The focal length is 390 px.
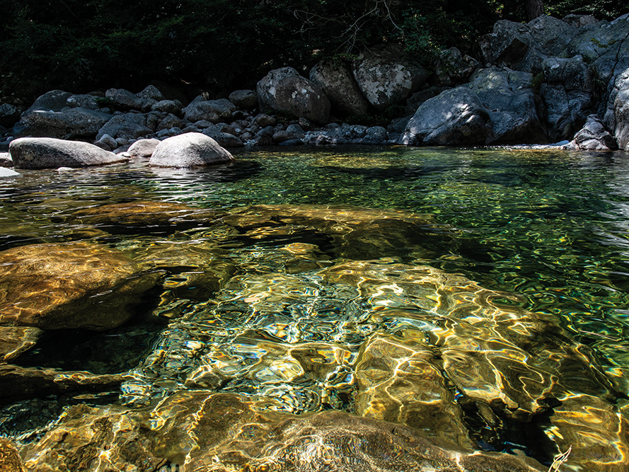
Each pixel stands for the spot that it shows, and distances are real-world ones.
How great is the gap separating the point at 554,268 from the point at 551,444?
5.18ft

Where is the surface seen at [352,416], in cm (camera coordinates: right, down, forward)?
(13, 63, 136)

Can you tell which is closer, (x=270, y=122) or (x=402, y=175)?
(x=402, y=175)

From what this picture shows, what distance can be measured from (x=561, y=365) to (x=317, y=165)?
22.9 feet

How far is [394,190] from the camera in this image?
5427 millimetres

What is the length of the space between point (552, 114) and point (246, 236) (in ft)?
44.6

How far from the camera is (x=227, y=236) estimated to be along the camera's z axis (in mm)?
3505

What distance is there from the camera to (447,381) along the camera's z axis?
1.61 m

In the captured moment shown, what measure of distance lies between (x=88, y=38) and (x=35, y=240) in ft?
60.6

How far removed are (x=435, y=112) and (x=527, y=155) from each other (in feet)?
14.9

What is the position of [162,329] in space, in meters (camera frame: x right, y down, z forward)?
(-0.78, 0.48, 2.02)

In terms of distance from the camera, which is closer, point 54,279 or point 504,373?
point 504,373

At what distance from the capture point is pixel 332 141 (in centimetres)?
1431

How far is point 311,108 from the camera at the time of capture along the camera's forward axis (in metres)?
16.1

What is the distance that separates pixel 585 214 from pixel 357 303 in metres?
2.97

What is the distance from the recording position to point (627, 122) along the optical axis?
32.7 feet

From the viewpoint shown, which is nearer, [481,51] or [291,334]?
[291,334]

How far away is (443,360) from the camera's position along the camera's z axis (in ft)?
5.67

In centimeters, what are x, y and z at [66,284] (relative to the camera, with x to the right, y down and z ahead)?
(-145, 29, 231)

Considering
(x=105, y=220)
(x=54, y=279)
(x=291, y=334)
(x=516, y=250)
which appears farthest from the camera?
(x=105, y=220)

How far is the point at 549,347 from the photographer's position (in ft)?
5.86

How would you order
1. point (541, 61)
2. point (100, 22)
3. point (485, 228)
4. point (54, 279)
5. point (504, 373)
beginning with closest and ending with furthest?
point (504, 373)
point (54, 279)
point (485, 228)
point (541, 61)
point (100, 22)

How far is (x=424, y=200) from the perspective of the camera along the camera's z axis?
4728 mm
